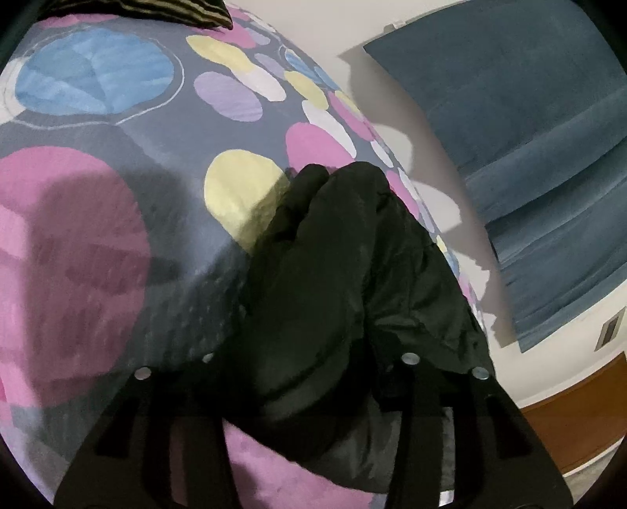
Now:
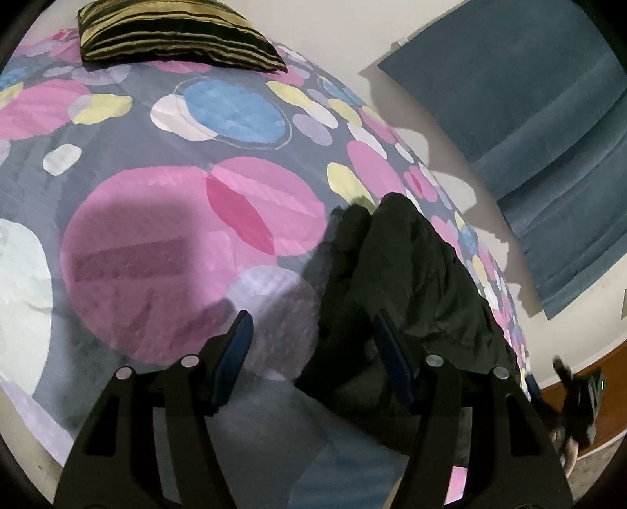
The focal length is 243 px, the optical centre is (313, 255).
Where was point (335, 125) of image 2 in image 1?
[279, 99]
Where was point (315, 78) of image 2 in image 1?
[275, 47]
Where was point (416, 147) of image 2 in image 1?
[397, 150]
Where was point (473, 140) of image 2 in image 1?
[470, 149]
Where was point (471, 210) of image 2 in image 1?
[453, 231]
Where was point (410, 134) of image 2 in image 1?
[392, 134]
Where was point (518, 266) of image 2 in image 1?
[497, 297]
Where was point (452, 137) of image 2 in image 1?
[444, 143]
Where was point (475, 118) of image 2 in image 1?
[475, 123]
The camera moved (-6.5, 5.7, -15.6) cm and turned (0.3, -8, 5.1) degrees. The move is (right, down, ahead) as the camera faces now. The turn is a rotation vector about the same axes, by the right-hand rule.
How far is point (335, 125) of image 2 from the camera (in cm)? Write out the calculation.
Match in image 1: (279, 99)
Lens distortion: too large to triangulate
Estimated depth ~ 41.5 cm
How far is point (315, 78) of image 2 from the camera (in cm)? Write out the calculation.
Match in image 1: (275, 47)
Lens distortion: too large to triangulate
Estimated depth ~ 51.3 cm
